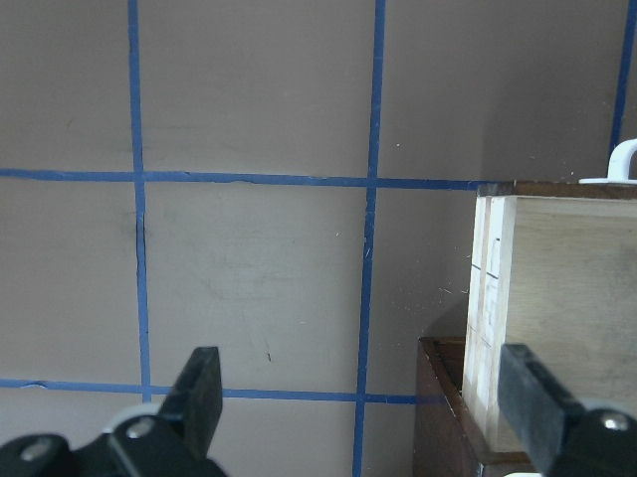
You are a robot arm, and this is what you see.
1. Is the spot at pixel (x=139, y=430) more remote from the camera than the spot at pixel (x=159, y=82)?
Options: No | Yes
No
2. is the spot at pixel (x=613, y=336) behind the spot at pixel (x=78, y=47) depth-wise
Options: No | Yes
No
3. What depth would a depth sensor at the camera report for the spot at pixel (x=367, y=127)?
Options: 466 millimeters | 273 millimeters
466 millimeters
